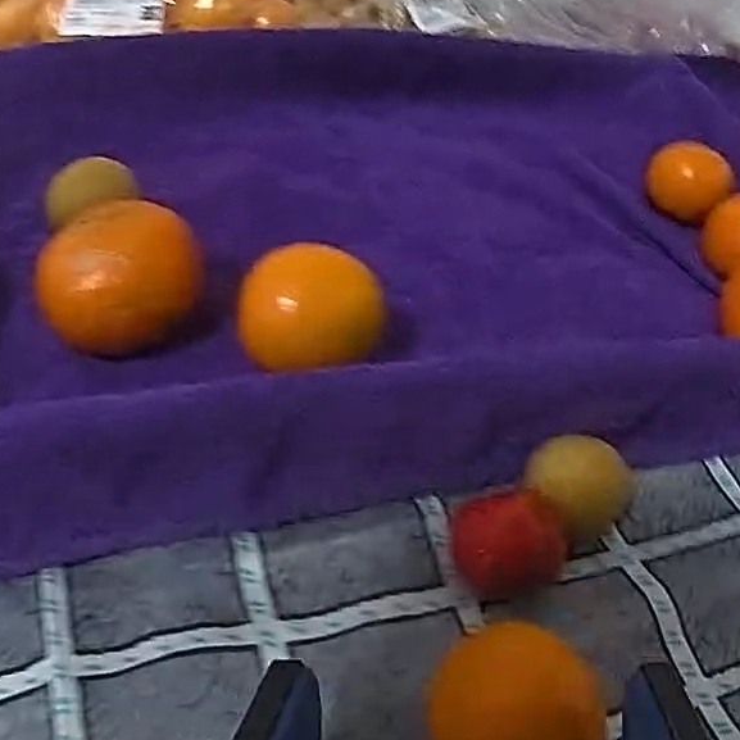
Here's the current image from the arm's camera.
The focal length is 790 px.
A graduated filter darkens the photo progressively toward its top edge. Which of the greenish fruit at (x=580, y=486) or the loose orange at (x=516, y=714) gets darkened more? Return JSON. -> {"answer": "the greenish fruit"}
Rotating the image by a full turn, which half holds the red fruit at (x=507, y=541), right or left? Return JSON. -> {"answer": "right"}
